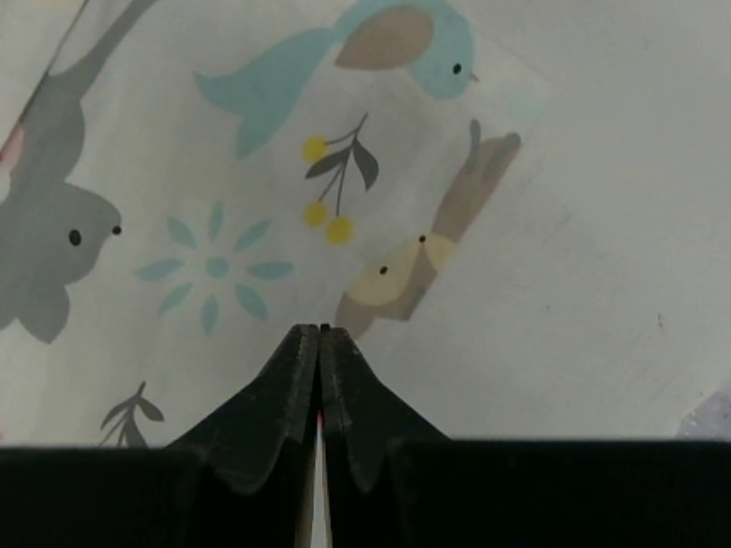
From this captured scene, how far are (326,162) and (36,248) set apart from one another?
7.7 cm

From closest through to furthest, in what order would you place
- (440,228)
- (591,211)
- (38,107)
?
1. (38,107)
2. (440,228)
3. (591,211)

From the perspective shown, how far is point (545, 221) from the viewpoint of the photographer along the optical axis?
216 millimetres

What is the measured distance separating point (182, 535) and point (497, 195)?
182 millimetres

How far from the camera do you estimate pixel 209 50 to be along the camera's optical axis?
0.157 meters

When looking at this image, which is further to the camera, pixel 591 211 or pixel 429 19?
pixel 591 211

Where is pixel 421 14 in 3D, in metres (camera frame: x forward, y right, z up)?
(0.175, 0.015, 0.068)

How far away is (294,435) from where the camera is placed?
85 mm

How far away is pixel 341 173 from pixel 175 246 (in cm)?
4.9

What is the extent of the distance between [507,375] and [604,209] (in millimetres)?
64

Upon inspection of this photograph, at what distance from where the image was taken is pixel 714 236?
0.248m

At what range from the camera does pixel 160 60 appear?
15.3cm

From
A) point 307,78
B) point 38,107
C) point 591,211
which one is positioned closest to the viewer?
point 38,107

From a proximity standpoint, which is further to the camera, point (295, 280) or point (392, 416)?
point (295, 280)

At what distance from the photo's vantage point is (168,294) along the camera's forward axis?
0.575 feet

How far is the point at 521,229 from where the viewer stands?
0.213 metres

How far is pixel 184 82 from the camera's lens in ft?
0.516

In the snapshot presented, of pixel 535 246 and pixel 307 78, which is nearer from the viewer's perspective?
pixel 307 78

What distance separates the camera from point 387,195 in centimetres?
19.0

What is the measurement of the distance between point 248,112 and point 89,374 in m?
0.081

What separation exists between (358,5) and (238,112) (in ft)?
0.134

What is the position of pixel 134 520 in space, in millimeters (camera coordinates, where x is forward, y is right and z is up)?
(31, -11, -12)

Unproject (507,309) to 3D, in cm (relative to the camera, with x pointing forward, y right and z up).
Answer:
(22.3, 4.6, -1.1)
